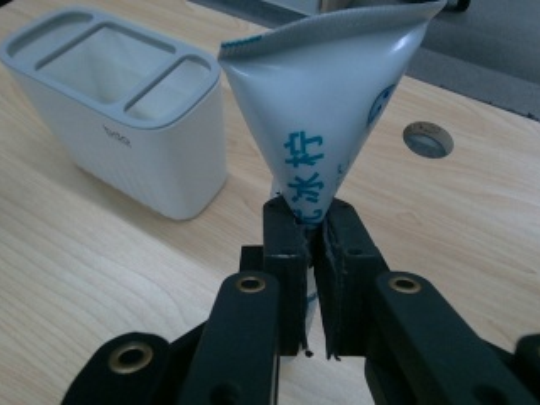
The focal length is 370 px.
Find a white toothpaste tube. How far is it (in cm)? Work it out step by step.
Position in the image: (314, 71)
Opposite edges: (246, 39), (378, 114)
Size in pixels = √((378 − 246)² + (114 − 39)²) = 152 px
Actual size ≈ 3.2 cm
Distance = focal length × actual size / size in pixels = 370 × 3.2 / 152 = 7.8 cm
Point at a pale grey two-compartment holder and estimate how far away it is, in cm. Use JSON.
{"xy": [105, 112], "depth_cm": 21.3}
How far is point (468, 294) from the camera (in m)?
0.275
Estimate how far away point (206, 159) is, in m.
0.267
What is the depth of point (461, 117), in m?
0.382
